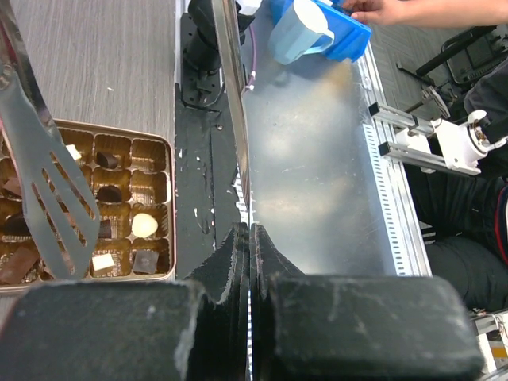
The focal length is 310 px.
If this picture were projected onto a screen, which side would the dark chocolate @ (106, 160) be on for the audience in front: right or left?
left
Gripper shoves the dark chocolate @ (106, 160) sideways, camera view: which way does it go, right or left?
left
